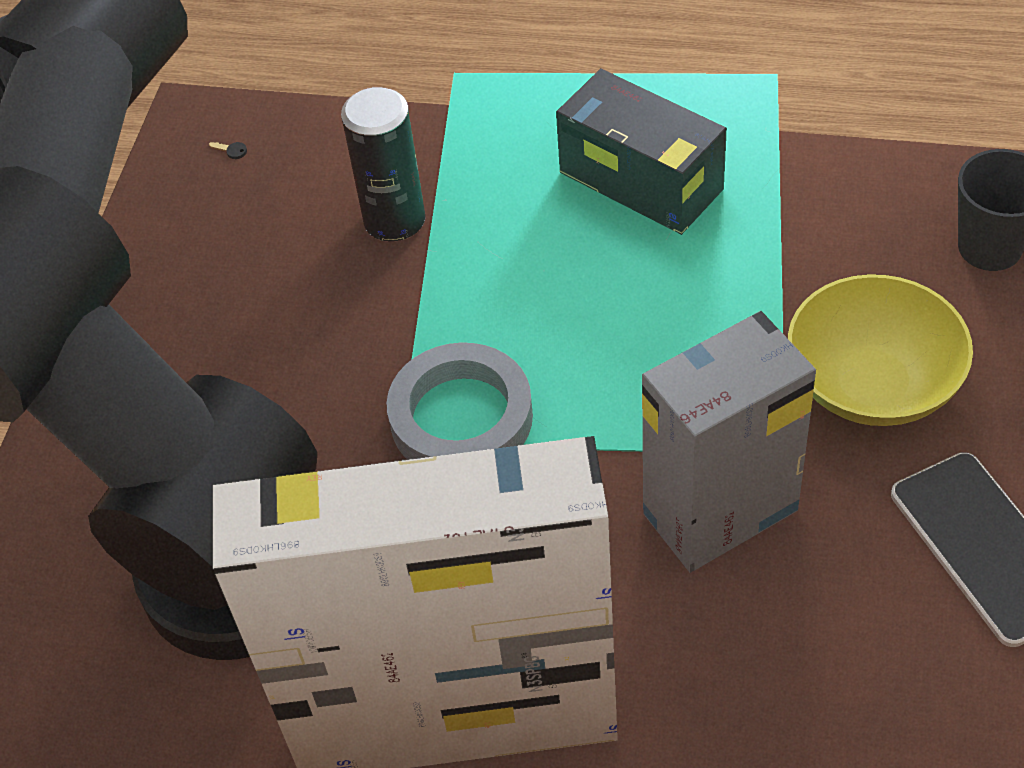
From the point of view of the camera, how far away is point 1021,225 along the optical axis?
1.274 m

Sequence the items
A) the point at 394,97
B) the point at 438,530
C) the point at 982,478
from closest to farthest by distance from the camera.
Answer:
the point at 438,530, the point at 982,478, the point at 394,97

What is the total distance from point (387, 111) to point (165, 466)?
1.246 ft

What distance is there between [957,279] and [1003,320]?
2.07 inches

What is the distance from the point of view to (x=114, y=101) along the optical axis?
1160 millimetres

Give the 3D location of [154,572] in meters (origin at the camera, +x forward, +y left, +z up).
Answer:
(1.108, 0.241, -0.127)

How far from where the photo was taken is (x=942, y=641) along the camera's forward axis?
1.136 meters

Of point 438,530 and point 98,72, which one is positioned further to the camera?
point 98,72

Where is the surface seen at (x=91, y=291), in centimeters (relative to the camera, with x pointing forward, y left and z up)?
(101.4, 25.9, 5.7)

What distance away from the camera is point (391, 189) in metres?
1.337

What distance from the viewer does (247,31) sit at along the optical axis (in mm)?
2491

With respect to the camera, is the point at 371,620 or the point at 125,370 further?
the point at 125,370

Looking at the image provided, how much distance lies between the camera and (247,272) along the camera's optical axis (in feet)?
4.540

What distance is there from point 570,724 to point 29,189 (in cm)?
48.3

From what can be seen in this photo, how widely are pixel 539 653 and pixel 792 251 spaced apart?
0.499 meters

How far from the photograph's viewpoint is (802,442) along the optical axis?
3.714 ft

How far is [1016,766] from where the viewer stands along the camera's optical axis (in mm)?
1078
